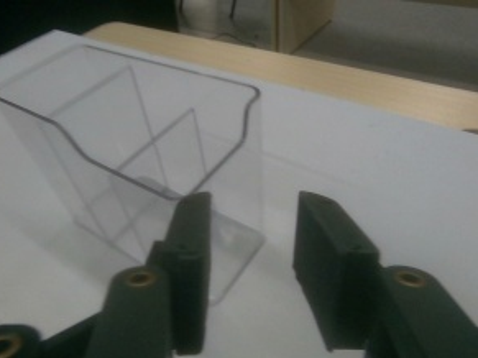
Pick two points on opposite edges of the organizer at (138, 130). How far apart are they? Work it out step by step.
Actual span ≈ 15.0 cm
Edges: (17, 75), (261, 210)
Span in pixels = √((261 − 17)² + (210 − 75)²) = 279 px
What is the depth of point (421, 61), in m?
1.634
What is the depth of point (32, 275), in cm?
22.4
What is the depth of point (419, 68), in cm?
159.5
